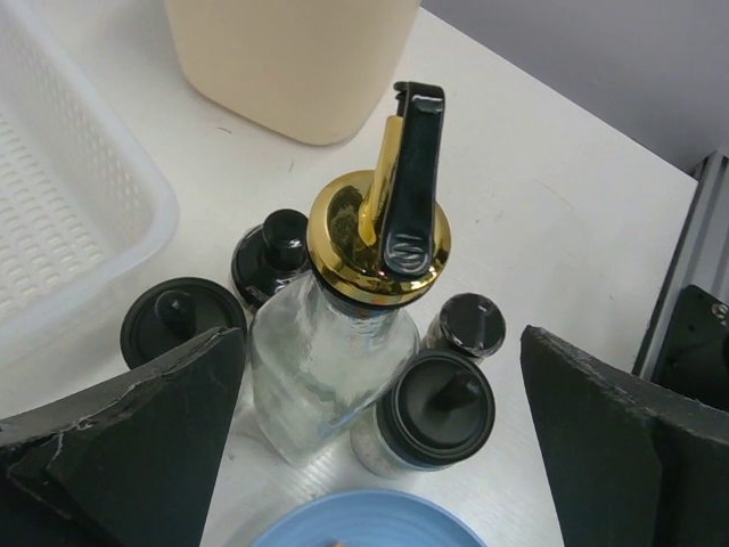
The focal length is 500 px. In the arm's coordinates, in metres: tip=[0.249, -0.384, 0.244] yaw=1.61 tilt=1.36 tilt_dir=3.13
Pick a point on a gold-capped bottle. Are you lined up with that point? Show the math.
Gold-capped bottle: at (333, 329)
Spot straight below the gripper: (379, 340)
Error right in the image ≈ -0.014 m
Error up in the image ≈ 0.003 m
Image right, in the arm's axes = (cos(yaw), sin(yaw)) = (cos(1.61), sin(1.61)) = (-0.039, 0.999)
Image up, in the arm's axes = (-sin(yaw), cos(yaw)) = (-0.999, -0.039)
Move = error right × image right + error up × image up = -0.014 × (-0.039, 0.999) + 0.003 × (-0.999, -0.039) = (-0.002, -0.014) m
Goal = tip + move = (0.249, -0.384) + (-0.002, -0.014) = (0.247, -0.398) m
Length of the move = √((-0.002)² + (-0.014)²) = 0.014 m
Lined up (within 0.02 m)? 0.014 < 0.02, so yes
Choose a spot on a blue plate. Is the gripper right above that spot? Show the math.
Blue plate: at (362, 517)
Spot straight below the gripper: (379, 340)
Error right in the image ≈ 0.035 m (measured in the arm's xy plane; from this camera angle, the point appears left of the landing spot)
Error up in the image ≈ -0.041 m
Image right, in the arm's axes = (cos(yaw), sin(yaw)) = (cos(1.61), sin(1.61)) = (-0.039, 0.999)
Image up, in the arm's axes = (-sin(yaw), cos(yaw)) = (-0.999, -0.039)
Move = error right × image right + error up × image up = 0.035 × (-0.039, 0.999) + (-0.041) × (-0.999, -0.039) = (0.040, 0.037) m
Goal = tip + move = (0.249, -0.384) + (0.040, 0.037) = (0.289, -0.347) m
Length of the move = √(0.040² + 0.037²) = 0.054 m
Lined up (within 0.02 m)? 0.054 ≥ 0.02, so no
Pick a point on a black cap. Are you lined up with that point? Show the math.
Black cap: at (188, 307)
Spot straight below the gripper: (379, 340)
Error right in the image ≈ -0.076 m
Error up in the image ≈ 0.051 m
Image right, in the arm's axes = (cos(yaw), sin(yaw)) = (cos(1.61), sin(1.61)) = (-0.039, 0.999)
Image up, in the arm's axes = (-sin(yaw), cos(yaw)) = (-0.999, -0.039)
Move = error right × image right + error up × image up = -0.076 × (-0.039, 0.999) + 0.051 × (-0.999, -0.039) = (-0.048, -0.078) m
Goal = tip + move = (0.249, -0.384) + (-0.048, -0.078) = (0.201, -0.462) m
Length of the move = √((-0.048)² + (-0.078)²) = 0.092 m
Lined up (within 0.02 m)? 0.092 ≥ 0.02, so no
